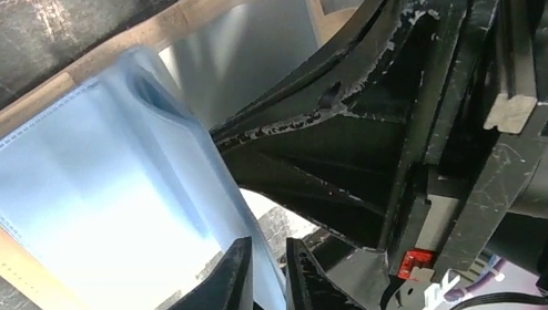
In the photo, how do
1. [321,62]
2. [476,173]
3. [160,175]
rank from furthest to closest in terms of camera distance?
[160,175]
[321,62]
[476,173]

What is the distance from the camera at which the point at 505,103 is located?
88mm

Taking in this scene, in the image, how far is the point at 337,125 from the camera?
0.147m

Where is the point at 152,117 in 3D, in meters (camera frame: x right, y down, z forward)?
(-0.041, -0.012, 0.164)

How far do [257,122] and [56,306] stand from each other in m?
0.106

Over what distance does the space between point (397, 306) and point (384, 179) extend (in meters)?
0.215

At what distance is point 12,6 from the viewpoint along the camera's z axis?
0.142 m

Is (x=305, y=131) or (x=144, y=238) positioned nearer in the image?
(x=305, y=131)

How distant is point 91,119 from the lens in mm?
161

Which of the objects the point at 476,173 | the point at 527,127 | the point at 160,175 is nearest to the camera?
the point at 527,127

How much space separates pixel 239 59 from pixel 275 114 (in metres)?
0.050

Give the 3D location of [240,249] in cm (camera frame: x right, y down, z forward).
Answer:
(-0.9, 2.6, 13.2)

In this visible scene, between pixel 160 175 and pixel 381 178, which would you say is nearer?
pixel 381 178

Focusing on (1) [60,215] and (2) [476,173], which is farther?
(1) [60,215]

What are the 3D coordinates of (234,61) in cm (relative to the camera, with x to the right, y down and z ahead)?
(-1.5, -3.6, 19.2)

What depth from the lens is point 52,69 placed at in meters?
0.154

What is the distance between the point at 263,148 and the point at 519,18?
0.296ft

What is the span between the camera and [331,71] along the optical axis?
140 millimetres

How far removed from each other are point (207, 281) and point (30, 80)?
9.2 cm

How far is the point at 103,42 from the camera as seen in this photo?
0.529 feet

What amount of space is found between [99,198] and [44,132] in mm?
32

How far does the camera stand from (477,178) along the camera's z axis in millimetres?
112

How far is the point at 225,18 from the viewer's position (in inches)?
7.21
